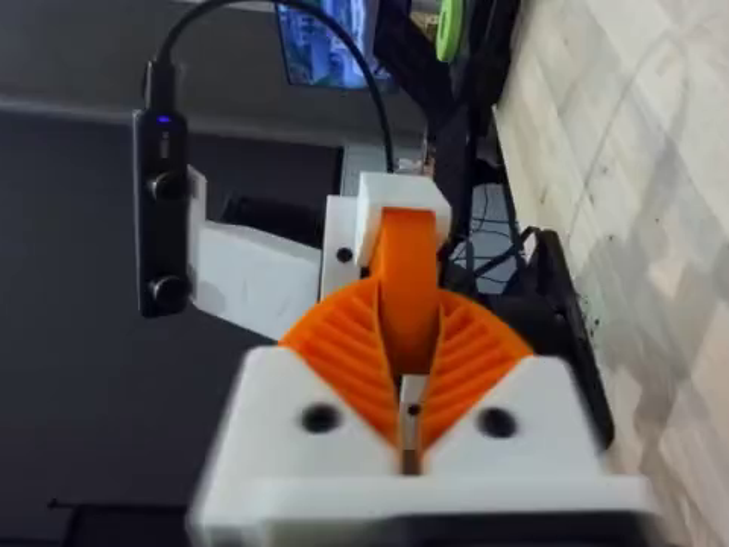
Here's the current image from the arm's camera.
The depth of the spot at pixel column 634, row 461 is 0.34 metres.
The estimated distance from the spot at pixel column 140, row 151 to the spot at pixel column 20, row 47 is 3.28 metres.
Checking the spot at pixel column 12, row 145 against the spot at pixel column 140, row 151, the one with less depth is the spot at pixel column 140, row 151.
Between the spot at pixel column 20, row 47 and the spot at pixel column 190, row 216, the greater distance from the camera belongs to the spot at pixel column 20, row 47.
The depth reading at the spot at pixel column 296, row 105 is 3.29 metres.
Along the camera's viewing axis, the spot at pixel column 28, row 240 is 2.65 metres out.
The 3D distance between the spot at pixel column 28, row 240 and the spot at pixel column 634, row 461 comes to 2.90 metres.
